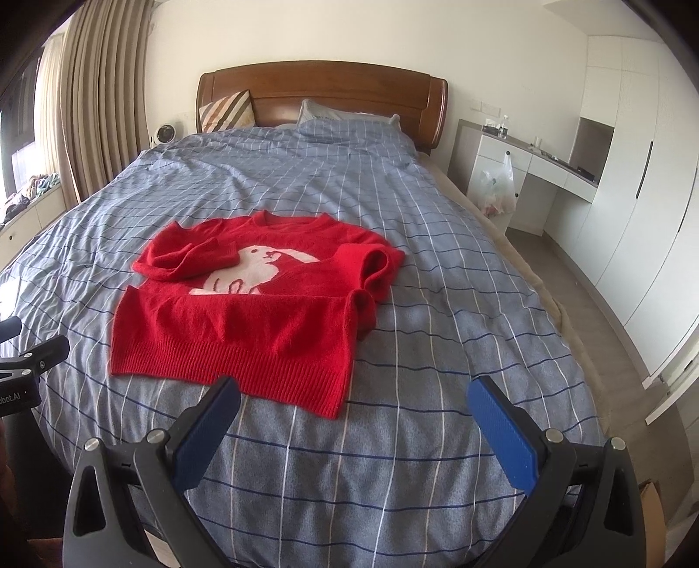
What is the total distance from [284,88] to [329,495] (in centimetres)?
205.8

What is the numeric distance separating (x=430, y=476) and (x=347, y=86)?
6.509ft

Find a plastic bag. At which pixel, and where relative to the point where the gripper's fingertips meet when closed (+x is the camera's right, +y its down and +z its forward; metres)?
[496,188], offset (0.920, -0.747, 1.300)

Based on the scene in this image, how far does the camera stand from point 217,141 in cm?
110.7

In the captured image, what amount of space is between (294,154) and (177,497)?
1.214 metres

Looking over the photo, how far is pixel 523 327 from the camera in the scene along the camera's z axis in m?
0.336

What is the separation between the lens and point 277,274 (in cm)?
37.2

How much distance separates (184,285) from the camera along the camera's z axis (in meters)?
0.319

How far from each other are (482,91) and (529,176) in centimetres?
84.9

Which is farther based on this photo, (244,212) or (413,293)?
(244,212)

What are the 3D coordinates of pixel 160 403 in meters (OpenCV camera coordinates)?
(-0.196, 0.106, 0.210)

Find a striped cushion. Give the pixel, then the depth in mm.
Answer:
[227, 112], 1377 mm

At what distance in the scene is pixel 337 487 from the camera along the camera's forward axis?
19.8 cm

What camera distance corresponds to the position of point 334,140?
124.2cm

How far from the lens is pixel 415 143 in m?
1.610

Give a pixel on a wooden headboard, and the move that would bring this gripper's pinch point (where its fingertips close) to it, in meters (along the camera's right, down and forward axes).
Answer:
[323, 94], offset (-0.188, -1.418, 1.286)

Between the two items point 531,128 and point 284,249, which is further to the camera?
point 531,128

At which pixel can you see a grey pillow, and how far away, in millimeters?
(345, 118), 1402 millimeters

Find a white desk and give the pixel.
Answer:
[538,162]

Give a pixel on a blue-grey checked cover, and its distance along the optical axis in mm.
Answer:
(437, 271), 427 mm

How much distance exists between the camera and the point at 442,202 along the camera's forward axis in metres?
0.656

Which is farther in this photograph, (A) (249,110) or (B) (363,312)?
(A) (249,110)

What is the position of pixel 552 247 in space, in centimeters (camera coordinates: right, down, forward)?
(186.6, -49.3, 195.3)
